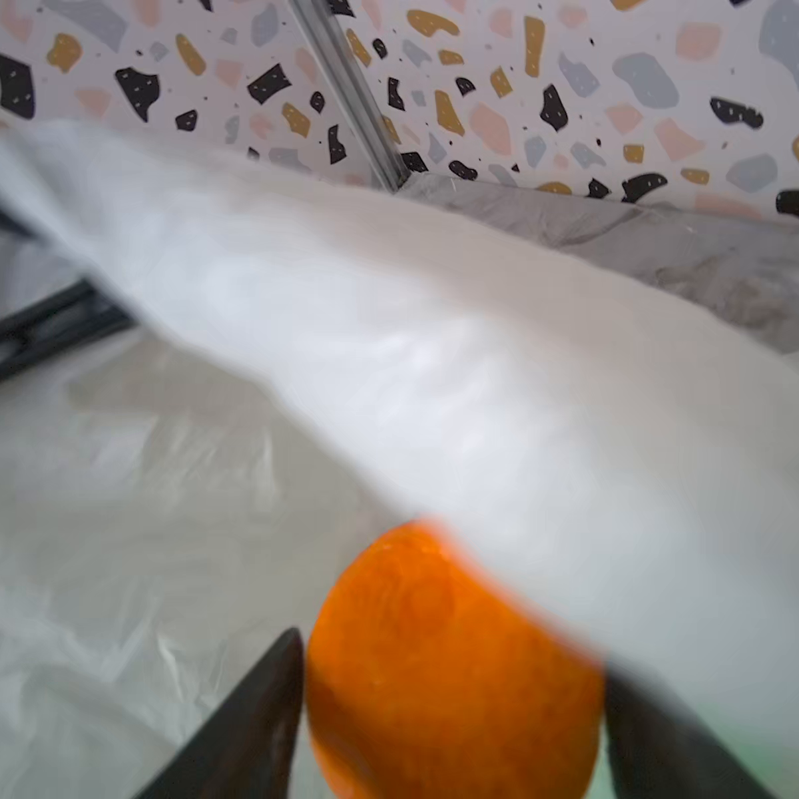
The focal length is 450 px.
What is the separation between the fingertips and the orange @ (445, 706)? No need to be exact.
about 26 mm

